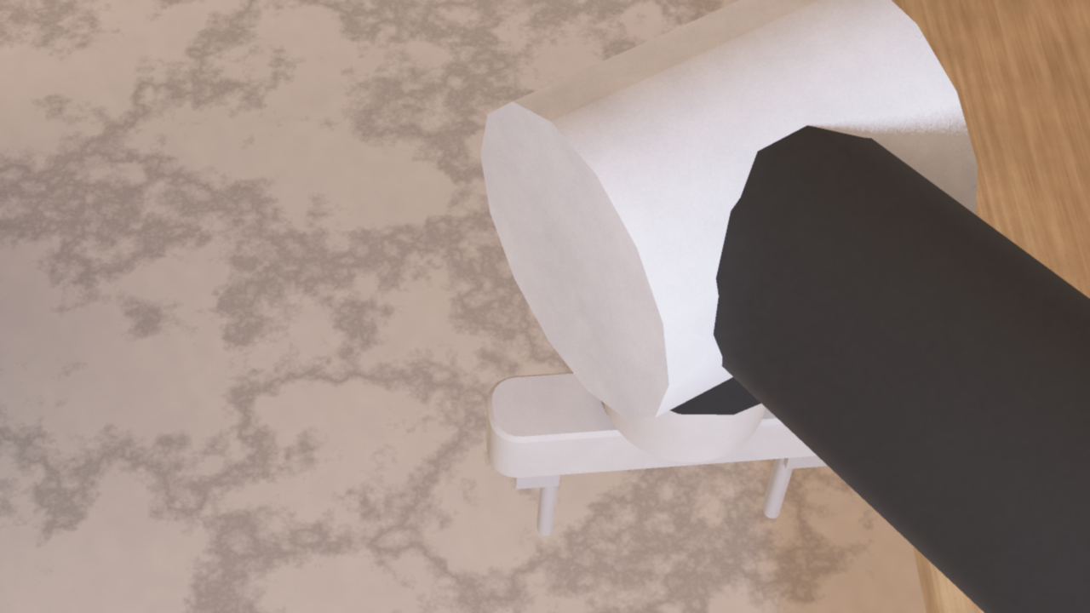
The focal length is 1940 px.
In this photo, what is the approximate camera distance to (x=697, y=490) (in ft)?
5.783

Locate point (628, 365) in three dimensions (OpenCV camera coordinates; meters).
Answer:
(0.025, 0.018, 0.586)

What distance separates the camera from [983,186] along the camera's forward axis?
1.152 meters

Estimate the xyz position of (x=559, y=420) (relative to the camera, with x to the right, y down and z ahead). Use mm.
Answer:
(5, 41, 702)

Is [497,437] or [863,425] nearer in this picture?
[863,425]

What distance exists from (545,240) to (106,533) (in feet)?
3.997

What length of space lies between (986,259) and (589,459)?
234 mm

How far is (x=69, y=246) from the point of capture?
194.5cm

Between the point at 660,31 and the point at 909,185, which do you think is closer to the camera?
the point at 909,185

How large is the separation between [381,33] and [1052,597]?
1.742 metres

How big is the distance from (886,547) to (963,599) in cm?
75.7

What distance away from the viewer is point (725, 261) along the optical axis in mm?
552

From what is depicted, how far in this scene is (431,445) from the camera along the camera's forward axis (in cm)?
179.4

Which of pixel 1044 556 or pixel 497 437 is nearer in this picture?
pixel 1044 556

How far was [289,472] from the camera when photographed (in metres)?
1.775

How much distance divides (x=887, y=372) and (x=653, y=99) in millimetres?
113

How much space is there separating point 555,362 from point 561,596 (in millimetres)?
256

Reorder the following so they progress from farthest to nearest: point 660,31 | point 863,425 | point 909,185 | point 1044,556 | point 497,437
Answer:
point 660,31 > point 497,437 > point 909,185 > point 863,425 > point 1044,556

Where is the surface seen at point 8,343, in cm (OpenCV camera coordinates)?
(-51.8, 3.6, 186.8)

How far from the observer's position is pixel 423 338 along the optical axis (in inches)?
73.70

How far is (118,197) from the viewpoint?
1986mm

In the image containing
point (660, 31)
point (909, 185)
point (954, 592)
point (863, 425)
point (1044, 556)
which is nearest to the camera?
point (1044, 556)

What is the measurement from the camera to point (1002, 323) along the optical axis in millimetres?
494
